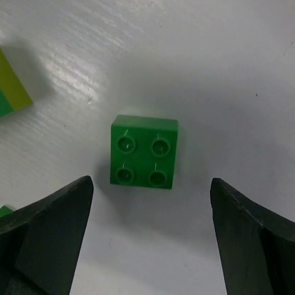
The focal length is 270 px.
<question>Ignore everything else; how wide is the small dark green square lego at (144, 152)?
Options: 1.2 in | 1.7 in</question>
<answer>1.2 in</answer>
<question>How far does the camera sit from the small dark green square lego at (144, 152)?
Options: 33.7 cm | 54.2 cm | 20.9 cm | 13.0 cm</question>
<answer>13.0 cm</answer>
